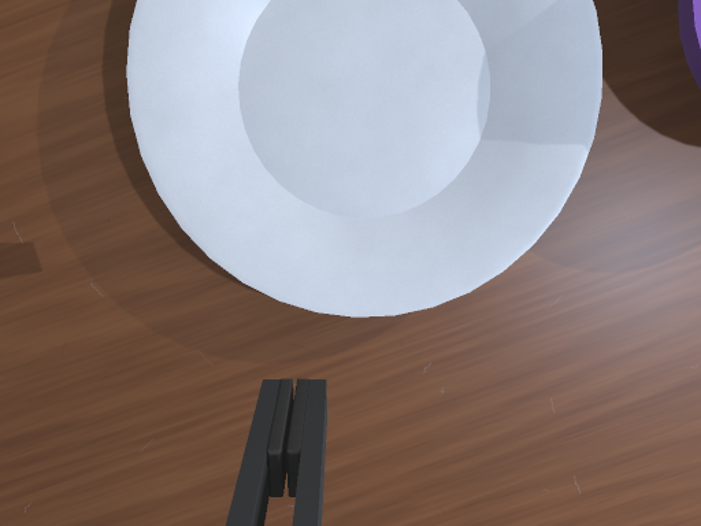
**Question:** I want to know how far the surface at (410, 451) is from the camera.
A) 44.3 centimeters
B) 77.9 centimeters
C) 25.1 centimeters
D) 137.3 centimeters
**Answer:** C

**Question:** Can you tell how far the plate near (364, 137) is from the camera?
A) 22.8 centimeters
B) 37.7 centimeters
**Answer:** A

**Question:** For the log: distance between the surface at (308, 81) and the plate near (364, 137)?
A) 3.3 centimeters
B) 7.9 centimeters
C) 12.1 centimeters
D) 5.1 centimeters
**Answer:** A

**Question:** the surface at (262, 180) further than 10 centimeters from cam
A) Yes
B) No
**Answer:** A

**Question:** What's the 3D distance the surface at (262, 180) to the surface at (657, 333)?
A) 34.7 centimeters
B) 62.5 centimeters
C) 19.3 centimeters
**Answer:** C

